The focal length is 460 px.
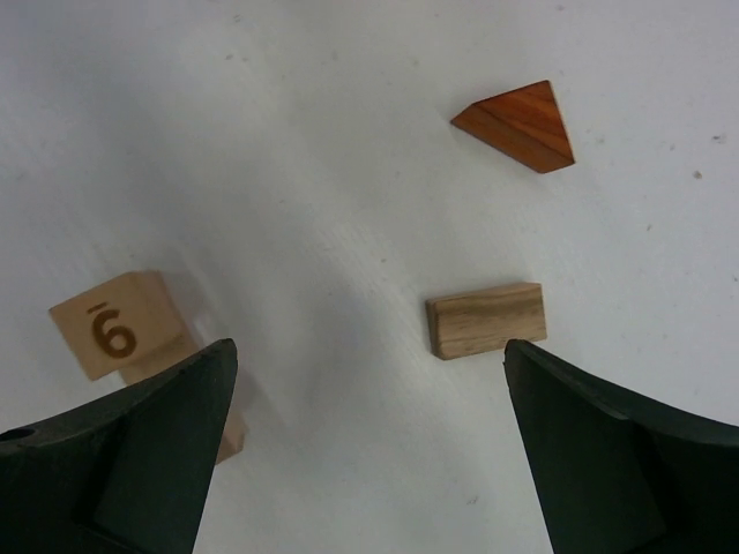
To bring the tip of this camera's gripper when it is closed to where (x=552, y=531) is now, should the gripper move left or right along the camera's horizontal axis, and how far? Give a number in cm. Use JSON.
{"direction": "right", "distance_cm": 4.5}

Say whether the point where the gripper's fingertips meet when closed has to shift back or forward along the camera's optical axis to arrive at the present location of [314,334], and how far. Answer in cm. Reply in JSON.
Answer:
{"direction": "forward", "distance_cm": 7.3}

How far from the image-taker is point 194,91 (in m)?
0.21

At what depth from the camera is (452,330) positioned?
22.4cm

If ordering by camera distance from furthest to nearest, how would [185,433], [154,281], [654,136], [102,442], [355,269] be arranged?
[654,136], [355,269], [154,281], [185,433], [102,442]

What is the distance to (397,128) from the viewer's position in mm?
229

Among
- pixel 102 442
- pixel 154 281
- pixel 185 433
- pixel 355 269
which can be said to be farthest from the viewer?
pixel 355 269

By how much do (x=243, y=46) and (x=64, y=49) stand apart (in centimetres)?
7.5

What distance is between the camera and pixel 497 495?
0.813 feet

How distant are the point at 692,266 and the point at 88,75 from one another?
1.102 ft

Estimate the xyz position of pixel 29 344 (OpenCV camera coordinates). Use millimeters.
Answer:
(-151, 26, 194)

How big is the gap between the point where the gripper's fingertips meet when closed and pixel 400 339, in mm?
85

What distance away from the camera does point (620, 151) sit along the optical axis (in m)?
0.26

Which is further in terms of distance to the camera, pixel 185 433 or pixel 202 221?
pixel 202 221

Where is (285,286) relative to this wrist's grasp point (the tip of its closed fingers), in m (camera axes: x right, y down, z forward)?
(-0.043, -0.017, 0.069)

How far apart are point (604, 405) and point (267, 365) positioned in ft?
0.53

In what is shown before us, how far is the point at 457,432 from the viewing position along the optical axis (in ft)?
0.79

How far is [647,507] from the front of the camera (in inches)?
2.88

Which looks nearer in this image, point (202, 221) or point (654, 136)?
point (202, 221)

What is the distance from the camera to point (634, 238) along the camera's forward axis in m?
0.26

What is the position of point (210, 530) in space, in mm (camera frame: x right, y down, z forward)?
(-80, 117, 214)

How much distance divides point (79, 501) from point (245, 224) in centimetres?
15.8

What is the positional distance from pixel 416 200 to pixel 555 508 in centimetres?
15.8

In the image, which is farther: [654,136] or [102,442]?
[654,136]

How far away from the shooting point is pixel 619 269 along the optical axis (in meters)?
0.26

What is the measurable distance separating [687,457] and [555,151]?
7.21 inches

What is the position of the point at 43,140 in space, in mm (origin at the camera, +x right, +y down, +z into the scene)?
(-144, -62, 193)
